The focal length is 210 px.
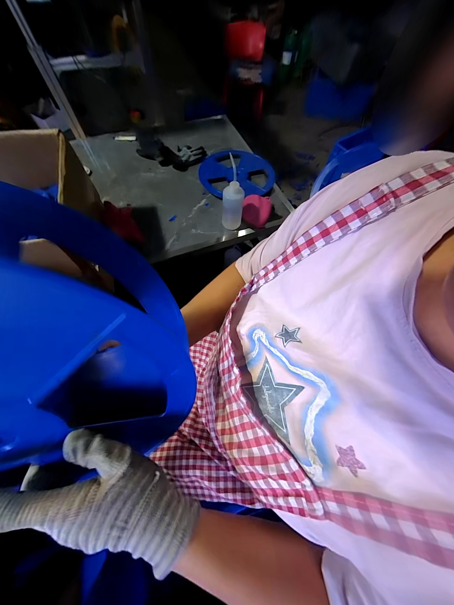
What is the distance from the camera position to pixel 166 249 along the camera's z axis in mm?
735

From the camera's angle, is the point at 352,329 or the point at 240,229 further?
the point at 240,229

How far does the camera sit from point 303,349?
0.610ft

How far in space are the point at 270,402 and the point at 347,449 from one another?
70 mm

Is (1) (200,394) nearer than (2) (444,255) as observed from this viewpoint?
No

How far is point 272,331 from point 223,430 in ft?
0.50

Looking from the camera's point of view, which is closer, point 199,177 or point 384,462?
point 384,462

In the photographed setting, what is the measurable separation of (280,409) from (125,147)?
4.108 feet

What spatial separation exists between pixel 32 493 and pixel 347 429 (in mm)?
255

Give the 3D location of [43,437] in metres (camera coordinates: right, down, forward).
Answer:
(-0.158, 0.116, 0.176)

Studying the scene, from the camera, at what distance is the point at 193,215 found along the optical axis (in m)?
0.81

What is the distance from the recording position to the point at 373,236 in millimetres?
172

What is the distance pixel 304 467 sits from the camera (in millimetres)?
173

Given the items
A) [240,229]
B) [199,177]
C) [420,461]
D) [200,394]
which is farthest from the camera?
[199,177]

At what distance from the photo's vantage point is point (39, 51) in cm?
110.9

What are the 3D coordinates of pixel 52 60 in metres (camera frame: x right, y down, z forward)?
(-0.944, -1.318, 1.130)

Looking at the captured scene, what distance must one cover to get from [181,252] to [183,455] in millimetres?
593

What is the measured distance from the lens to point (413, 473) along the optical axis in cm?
12.9

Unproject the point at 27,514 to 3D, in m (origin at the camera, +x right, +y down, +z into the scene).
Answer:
(-0.147, 0.156, 0.150)

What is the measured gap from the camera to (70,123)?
1.50 metres

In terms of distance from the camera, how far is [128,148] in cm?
97.7

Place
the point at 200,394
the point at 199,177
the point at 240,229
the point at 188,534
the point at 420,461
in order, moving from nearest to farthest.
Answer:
the point at 420,461
the point at 188,534
the point at 200,394
the point at 240,229
the point at 199,177

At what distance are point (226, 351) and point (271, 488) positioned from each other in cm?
13.9
